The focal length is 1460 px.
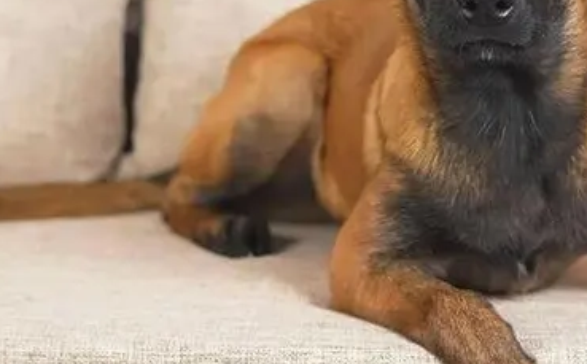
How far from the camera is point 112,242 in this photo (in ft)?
8.18

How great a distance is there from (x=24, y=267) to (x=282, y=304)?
1.45 feet

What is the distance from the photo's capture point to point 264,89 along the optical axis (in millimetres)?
2627

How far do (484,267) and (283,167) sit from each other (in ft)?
2.39

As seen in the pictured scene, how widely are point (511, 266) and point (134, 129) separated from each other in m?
1.10

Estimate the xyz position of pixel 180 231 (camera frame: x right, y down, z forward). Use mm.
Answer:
(-198, 86, 2618)

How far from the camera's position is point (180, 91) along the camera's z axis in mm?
2882

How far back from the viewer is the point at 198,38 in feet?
9.42

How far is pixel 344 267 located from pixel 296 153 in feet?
2.35

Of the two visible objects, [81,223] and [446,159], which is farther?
[81,223]

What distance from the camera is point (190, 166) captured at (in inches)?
105

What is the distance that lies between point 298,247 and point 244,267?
0.26 metres

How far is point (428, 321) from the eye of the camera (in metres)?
1.86

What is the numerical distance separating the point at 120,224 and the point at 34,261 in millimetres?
376

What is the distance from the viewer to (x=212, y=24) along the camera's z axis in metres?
2.87

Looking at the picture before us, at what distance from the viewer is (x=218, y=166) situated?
8.65 ft

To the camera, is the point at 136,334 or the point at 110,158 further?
the point at 110,158

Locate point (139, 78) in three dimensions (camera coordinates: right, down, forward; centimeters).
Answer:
(-31, -21, 299)

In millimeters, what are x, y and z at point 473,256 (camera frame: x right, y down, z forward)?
(263, 110, 2137)

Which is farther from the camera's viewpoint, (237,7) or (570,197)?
(237,7)

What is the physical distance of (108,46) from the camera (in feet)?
9.57
